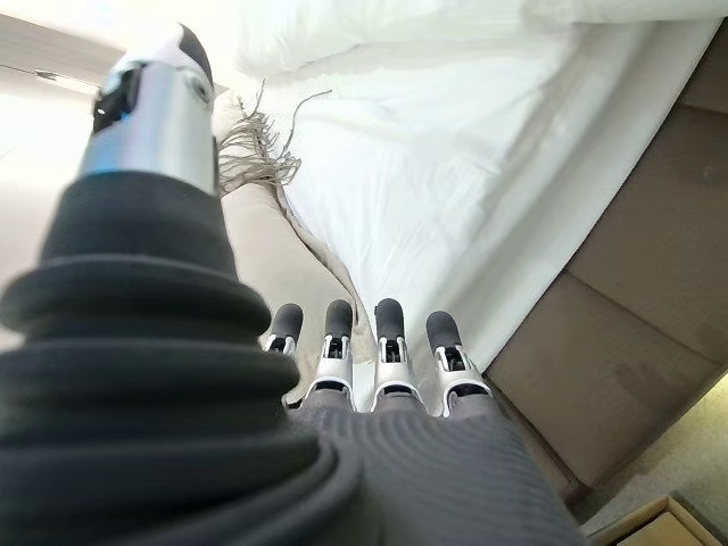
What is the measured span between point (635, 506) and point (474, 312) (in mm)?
277

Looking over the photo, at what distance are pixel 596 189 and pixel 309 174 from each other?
49.3cm

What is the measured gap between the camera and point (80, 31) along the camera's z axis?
8.222ft

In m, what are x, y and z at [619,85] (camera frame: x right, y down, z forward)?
(0.274, -0.161, 0.360)

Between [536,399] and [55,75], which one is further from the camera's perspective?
[55,75]

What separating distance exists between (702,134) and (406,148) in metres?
0.295

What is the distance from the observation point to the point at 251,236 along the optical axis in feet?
2.302

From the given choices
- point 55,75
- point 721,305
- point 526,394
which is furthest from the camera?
point 55,75

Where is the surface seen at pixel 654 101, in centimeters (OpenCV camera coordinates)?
(32.0, -15.1, 37.3)

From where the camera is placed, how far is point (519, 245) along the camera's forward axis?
42.4 cm

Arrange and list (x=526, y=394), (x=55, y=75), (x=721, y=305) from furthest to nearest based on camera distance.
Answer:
(x=55, y=75), (x=526, y=394), (x=721, y=305)

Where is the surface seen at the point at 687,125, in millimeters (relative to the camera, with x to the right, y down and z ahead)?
(352, -126, 371)

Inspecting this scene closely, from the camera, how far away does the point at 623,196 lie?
1.338ft

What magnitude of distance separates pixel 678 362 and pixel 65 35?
11.391ft

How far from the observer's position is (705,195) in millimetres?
355

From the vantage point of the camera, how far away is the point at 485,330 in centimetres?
48.6

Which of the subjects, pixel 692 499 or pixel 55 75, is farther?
pixel 55 75

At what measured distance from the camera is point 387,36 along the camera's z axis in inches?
22.33

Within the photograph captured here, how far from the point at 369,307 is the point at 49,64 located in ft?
9.421

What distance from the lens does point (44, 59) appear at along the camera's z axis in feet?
7.559

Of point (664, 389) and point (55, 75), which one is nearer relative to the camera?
point (664, 389)

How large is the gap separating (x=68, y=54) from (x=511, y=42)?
3.049 metres

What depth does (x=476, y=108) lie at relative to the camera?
398mm
